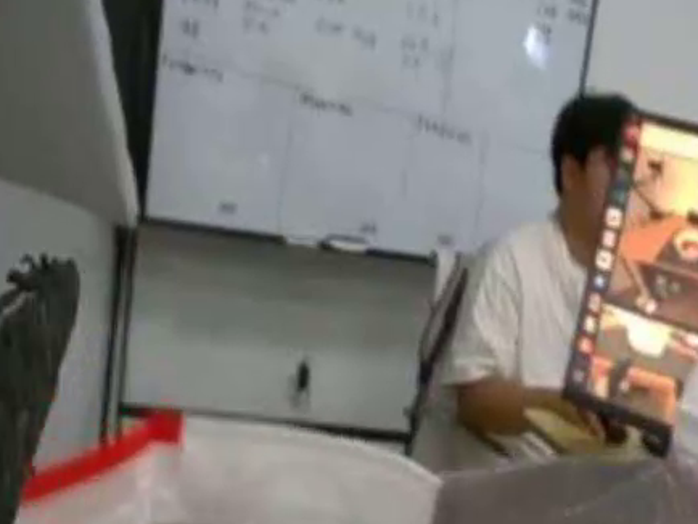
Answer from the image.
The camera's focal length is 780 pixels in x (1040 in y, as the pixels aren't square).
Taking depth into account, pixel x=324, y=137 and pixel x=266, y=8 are 40 centimetres apart.
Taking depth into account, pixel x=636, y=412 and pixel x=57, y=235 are 225 centimetres apart.
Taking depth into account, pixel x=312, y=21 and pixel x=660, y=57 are 152 centimetres apart.
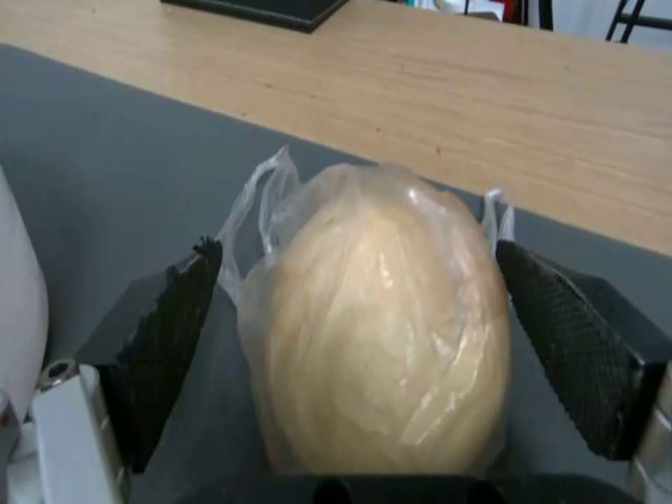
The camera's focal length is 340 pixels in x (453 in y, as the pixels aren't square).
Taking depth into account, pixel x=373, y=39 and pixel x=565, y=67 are 17 centimetres apart.
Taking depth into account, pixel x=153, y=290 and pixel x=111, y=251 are 10 centimetres apart.
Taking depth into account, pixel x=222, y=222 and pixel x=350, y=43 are 21 centimetres apart.
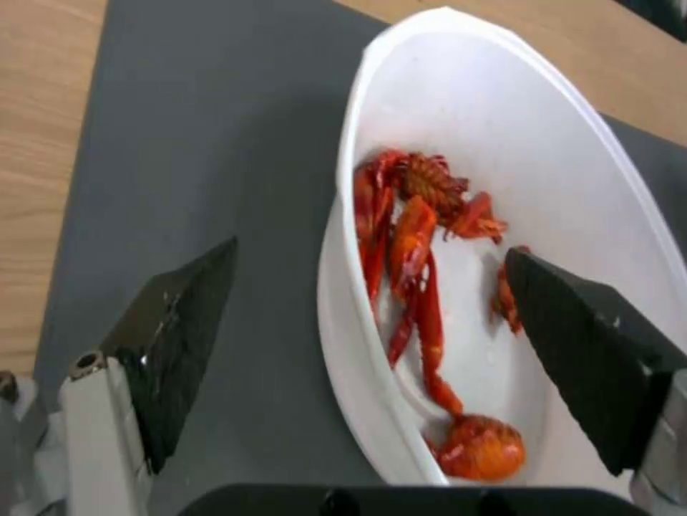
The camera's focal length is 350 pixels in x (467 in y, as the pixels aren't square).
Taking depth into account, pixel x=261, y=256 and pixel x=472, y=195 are 17 centimetres apart.
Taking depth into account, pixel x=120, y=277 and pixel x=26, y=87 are 10 centimetres apart.
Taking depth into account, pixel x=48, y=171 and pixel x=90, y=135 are 3 centimetres apart.
